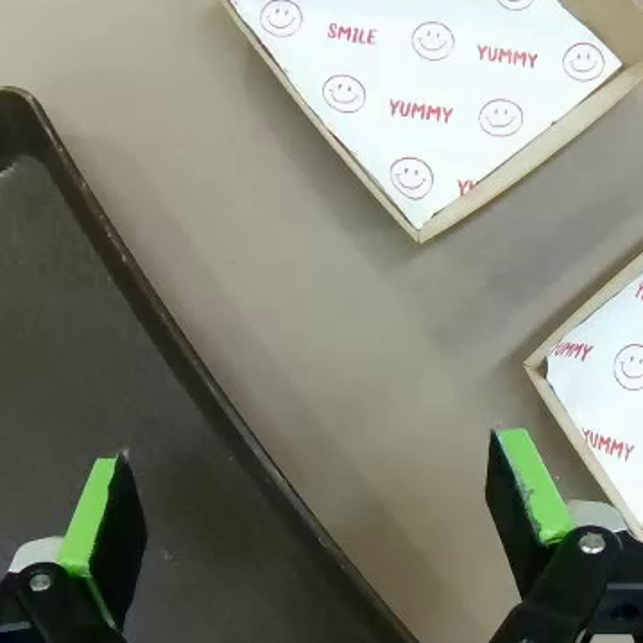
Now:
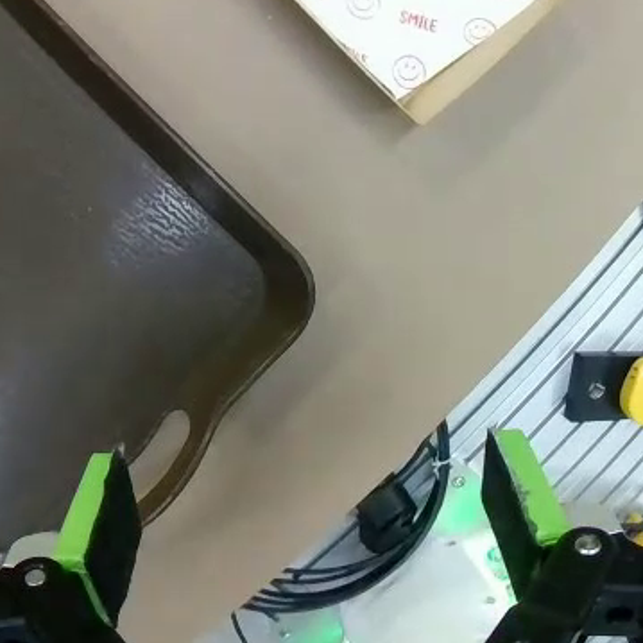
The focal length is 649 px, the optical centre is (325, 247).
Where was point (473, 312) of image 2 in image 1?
out of view
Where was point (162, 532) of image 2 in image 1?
out of view
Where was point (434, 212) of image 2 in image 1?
out of view
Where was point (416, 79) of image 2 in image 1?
out of view
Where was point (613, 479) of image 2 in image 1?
out of view
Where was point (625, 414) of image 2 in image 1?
out of view
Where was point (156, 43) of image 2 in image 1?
[405, 500]
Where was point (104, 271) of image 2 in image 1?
out of view
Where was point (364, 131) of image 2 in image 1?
hidden
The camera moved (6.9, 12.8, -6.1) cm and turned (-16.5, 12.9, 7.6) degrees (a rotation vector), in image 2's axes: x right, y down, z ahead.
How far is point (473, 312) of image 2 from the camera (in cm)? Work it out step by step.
Same point in image 1: out of view, so can't triangulate
Depth ≈ 35.3 cm
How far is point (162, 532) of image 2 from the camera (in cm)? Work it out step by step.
Same point in image 1: out of view, so can't triangulate
Depth ≈ 34.4 cm
